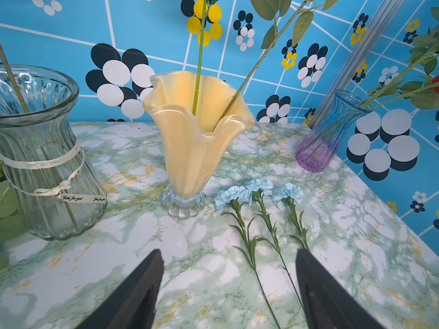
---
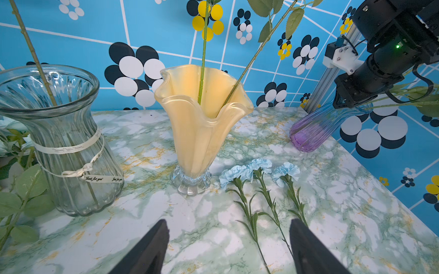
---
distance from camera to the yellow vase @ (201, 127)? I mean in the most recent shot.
22.7 cm

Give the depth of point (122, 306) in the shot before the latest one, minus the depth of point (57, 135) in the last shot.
-14.1 cm

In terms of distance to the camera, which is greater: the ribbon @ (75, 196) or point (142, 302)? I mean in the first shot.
the ribbon @ (75, 196)

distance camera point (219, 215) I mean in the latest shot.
35.7 cm

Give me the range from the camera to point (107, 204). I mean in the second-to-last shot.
33.4 cm

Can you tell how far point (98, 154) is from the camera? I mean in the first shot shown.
42.3 cm

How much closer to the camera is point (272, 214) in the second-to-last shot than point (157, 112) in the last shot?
11.7 cm

